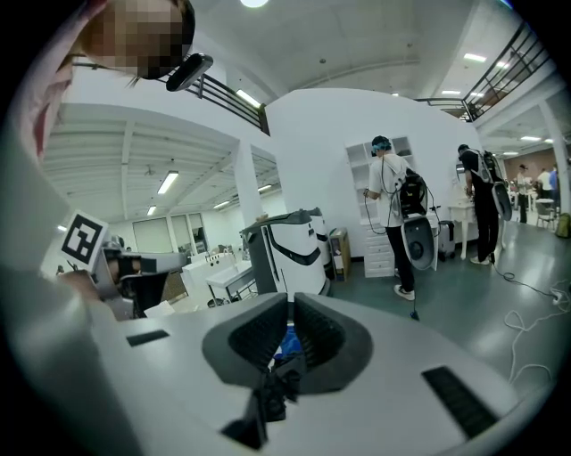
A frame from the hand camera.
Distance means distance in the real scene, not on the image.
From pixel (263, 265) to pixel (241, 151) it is 1.69 metres.
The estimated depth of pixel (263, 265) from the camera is 1.32 metres.
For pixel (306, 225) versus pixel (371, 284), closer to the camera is pixel (306, 225).
